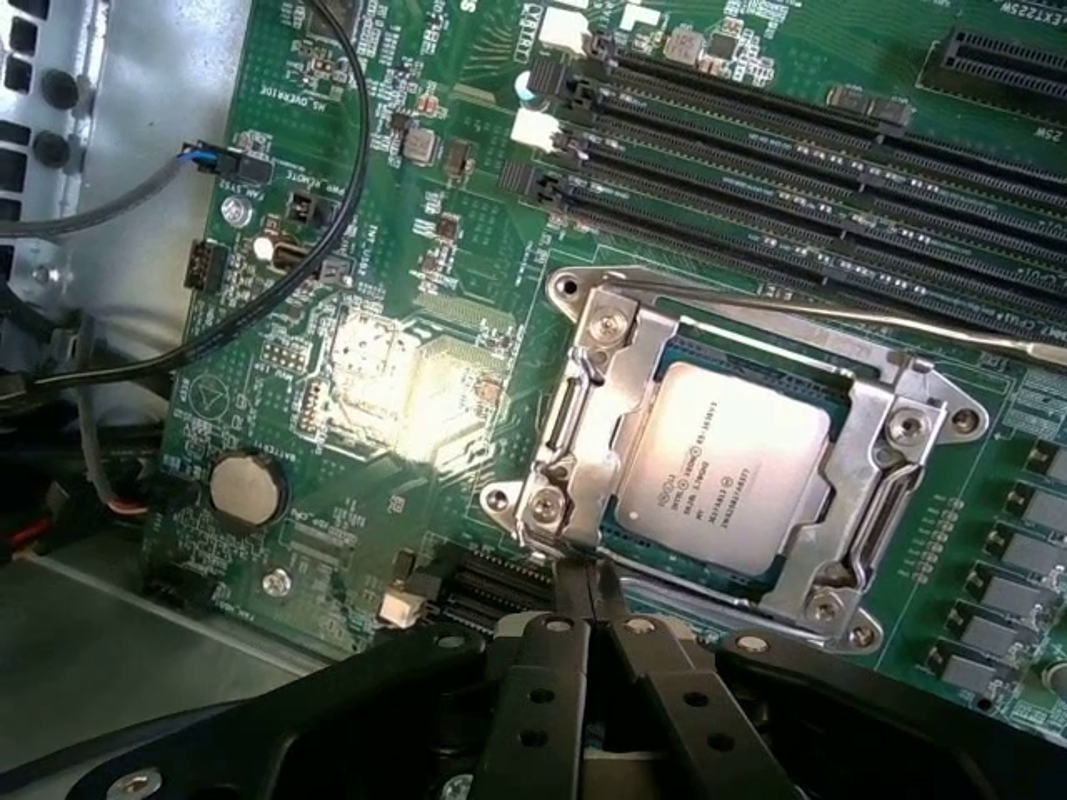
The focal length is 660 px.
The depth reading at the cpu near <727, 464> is 5.8 inches.
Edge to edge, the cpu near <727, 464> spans 1.6 inches.
